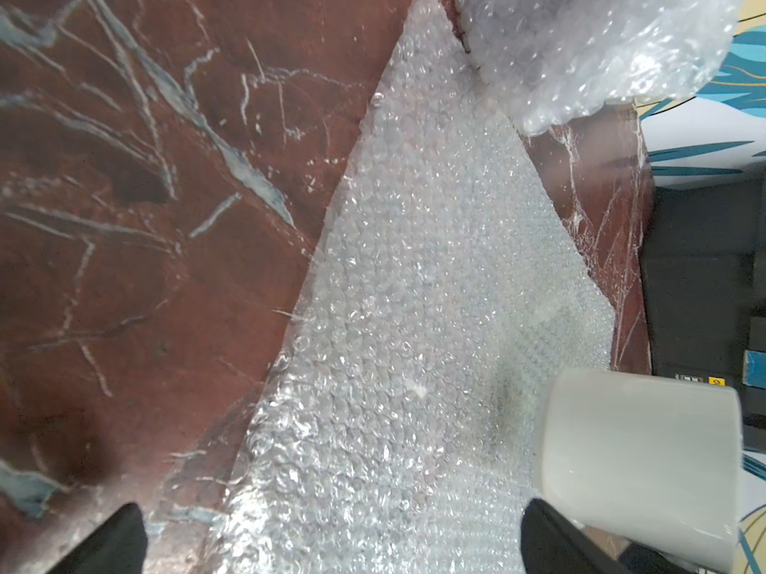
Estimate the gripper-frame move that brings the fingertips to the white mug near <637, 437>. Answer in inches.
5.9 in right; 2.1 in down; 3.0 in forward.
